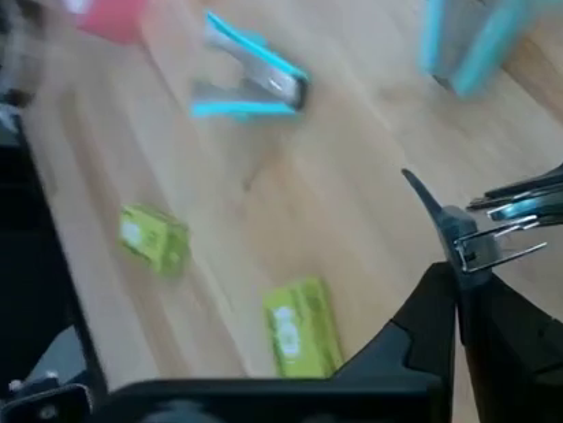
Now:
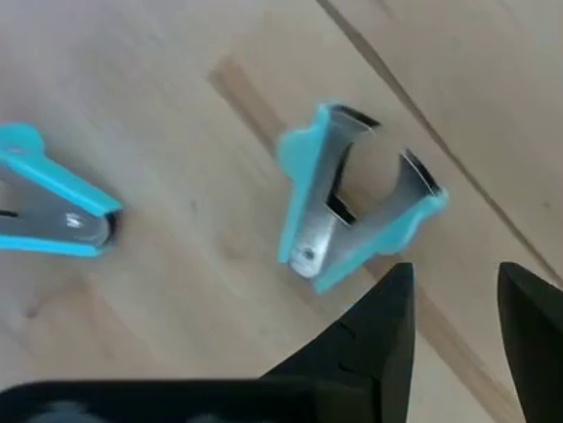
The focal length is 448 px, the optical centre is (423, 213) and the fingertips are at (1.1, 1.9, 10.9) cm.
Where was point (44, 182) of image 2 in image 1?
[253, 49]
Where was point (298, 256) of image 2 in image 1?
[437, 60]
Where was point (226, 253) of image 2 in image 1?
[384, 99]
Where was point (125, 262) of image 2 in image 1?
[310, 124]
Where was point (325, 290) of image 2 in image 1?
[466, 90]
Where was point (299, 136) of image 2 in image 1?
out of view
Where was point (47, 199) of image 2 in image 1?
[257, 66]
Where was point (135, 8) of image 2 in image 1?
out of view
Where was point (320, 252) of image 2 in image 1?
[454, 46]
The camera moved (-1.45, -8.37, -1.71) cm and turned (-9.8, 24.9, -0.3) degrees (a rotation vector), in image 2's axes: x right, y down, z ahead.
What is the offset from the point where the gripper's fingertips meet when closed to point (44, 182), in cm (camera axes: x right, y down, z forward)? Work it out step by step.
Same point in image 1: (253, 49)
Lens distortion: small
Corrected for the turn = (253, 49) rotated by (9.8, -24.9, 0.3) degrees = (-74, -129)
Disparity in y = -129 - 182 = -311 px
Pixels from centre = -129 - 213 = -342 px
Depth = (focal length · move down - pixels from centre · move ahead) / disparity = (448 · (-8.37) - (-342) · (-1.71)) / (-311) = (-3749.76 - 584.82) / (-311) = -4334.58 / (-311) = 13.9 cm
Right of the camera ≈ -11.9 cm
Down from the camera ≈ -1.0 cm
From the fingertips = (right, down, depth) - fingertips = (-11.9, -1.0, 13.9) - (1.1, 1.9, 10.9) = (-13.0, -2.9, 3.0) cm
Between the fingers? no
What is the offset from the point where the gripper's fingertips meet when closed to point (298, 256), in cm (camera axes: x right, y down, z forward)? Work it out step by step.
Same point in image 1: (437, 60)
Lens distortion: small
Corrected for the turn = (437, 60) rotated by (9.8, -24.9, 0.3) degrees = (225, -52)
Disparity in y = -52 - 256 = -308 px
Pixels from centre = -52 - 213 = -265 px
Depth = (focal length · move down - pixels from centre · move ahead) / disparity = (448 · (-8.37) - (-265) · (-1.71)) / (-308) = (-3749.76 - 453.15) / (-308) = -4202.91 / (-308) = 13.6 cm
Right of the camera = (x - centre x) · depth / focal length = (298 - 423) · 13.6 / 448 = -3.8 cm
Down from the camera = (y - centre y) · depth / focal length = (256 - 213) · 13.6 / 448 = 1.3 cm
From the fingertips = (right, down, depth) - fingertips = (-3.8, 1.3, 13.6) - (1.1, 1.9, 10.9) = (-4.9, -0.6, 2.7) cm
Between the fingers? no
